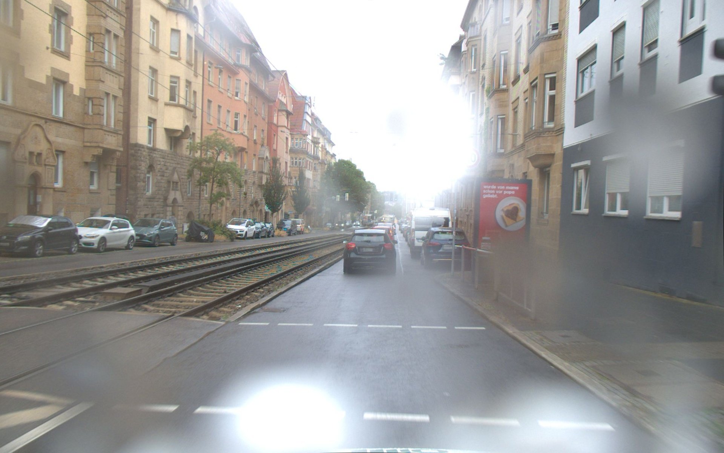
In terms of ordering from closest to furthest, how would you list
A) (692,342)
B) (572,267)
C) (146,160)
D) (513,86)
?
(692,342) → (572,267) → (513,86) → (146,160)

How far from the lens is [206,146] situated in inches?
1810

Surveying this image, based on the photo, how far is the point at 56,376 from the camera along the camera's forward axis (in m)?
5.78

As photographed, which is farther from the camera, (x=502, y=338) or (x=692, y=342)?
(x=502, y=338)

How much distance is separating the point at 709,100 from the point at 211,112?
4981 cm

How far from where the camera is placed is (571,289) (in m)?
13.9

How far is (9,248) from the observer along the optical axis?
2094 cm

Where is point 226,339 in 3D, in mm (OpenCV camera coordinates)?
(-1858, 1460, 7991)

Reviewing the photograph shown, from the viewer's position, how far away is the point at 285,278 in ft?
56.8

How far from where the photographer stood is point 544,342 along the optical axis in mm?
7560

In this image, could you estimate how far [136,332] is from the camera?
8.12m

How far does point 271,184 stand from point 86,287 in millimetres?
55723

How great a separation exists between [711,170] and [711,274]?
183cm

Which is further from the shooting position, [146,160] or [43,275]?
[146,160]

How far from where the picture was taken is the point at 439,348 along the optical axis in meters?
7.57

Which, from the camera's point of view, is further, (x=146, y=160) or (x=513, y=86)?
(x=146, y=160)

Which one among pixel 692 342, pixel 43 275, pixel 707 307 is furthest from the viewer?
pixel 43 275

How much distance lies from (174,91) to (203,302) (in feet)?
133

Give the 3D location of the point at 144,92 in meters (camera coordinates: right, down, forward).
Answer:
(-15.01, -8.35, 40.89)

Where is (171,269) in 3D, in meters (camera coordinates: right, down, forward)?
(-5.69, 1.29, 17.60)

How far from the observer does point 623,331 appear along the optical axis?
8.10 meters

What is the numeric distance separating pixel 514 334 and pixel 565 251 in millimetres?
13347

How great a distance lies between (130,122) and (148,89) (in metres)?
2.78
